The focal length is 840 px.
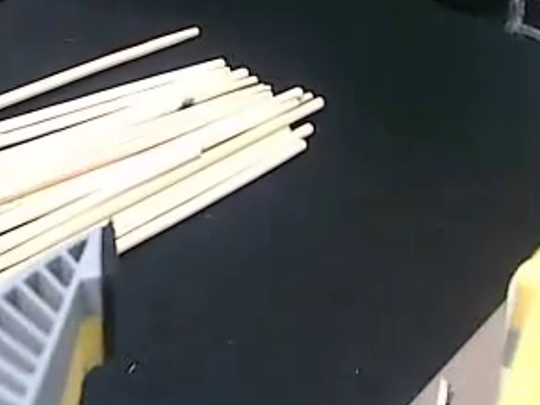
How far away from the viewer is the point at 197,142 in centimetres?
41.8

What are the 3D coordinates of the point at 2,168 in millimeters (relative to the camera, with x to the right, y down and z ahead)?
(-121, -15, 372)

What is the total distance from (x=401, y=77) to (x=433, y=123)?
0.038 meters

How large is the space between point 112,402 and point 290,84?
0.215 meters

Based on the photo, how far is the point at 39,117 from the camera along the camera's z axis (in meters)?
0.398

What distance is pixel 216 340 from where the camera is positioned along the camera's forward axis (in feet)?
1.153

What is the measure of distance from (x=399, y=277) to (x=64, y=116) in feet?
0.580

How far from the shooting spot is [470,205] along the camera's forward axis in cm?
44.4

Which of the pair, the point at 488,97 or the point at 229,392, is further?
the point at 488,97

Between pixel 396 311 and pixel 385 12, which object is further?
pixel 385 12

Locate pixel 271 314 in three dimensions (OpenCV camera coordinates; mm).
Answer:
(0, 47, 367)

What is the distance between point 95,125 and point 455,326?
0.190 metres

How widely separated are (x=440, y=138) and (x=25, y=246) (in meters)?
0.238

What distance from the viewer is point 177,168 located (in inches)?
15.86

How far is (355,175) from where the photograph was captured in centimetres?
43.5

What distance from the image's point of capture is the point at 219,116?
0.434m

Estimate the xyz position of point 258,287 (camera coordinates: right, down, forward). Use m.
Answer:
(-0.005, 0.037, 0.375)

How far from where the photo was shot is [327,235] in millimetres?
404

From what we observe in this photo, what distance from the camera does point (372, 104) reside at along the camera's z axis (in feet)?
1.561

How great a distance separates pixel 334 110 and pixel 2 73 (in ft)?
0.589
